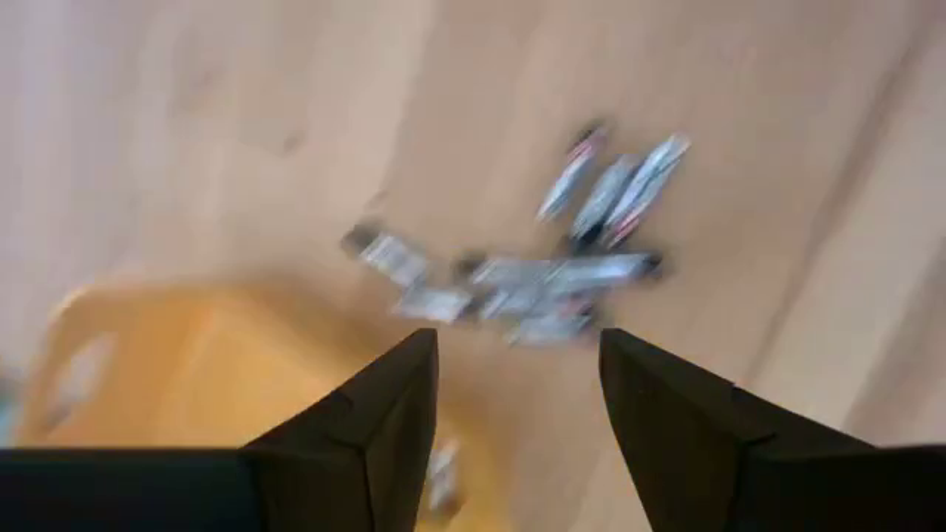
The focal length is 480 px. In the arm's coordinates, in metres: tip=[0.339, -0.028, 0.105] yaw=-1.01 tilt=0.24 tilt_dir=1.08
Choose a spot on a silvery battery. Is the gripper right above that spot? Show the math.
Silvery battery: at (382, 250)
Where the gripper would land: (530, 280)
Offset right in the picture ≈ -0.068 m
Offset up in the picture ≈ 0.013 m
Picture right, in the arm's axes = (cos(yaw), sin(yaw)) = (cos(-1.01), sin(-1.01)) = (0.532, -0.847)
Picture up, in the arm's axes = (-sin(yaw), cos(yaw)) = (0.847, 0.532)
Move = offset right × picture right + offset up × picture up = -0.068 × (0.532, -0.847) + 0.013 × (0.847, 0.532) = (-0.025, 0.065) m
Goal = tip + move = (0.339, -0.028) + (-0.025, 0.065) = (0.314, 0.037) m
Distance to move = √((-0.025)² + 0.065²) = 0.070 m
Lined up (within 0.02 m)? 0.070 ≥ 0.02, so no
